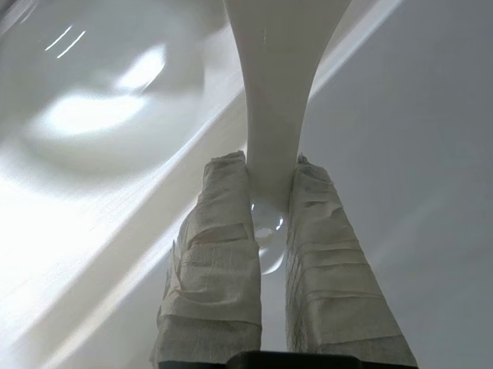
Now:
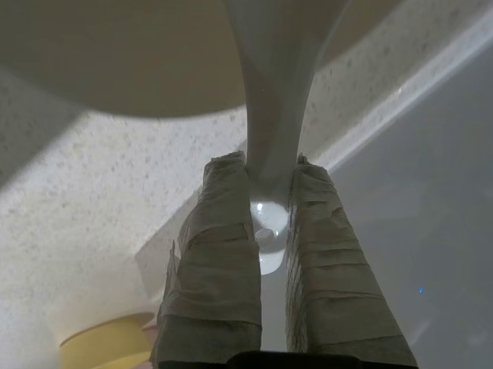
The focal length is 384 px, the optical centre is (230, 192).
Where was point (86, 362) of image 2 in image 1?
out of view
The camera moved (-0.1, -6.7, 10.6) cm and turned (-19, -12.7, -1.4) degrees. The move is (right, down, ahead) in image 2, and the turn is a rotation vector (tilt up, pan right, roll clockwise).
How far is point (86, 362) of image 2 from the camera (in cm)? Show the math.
Same point in image 1: out of view, so can't triangulate
Depth by eye ≈ 42.4 cm
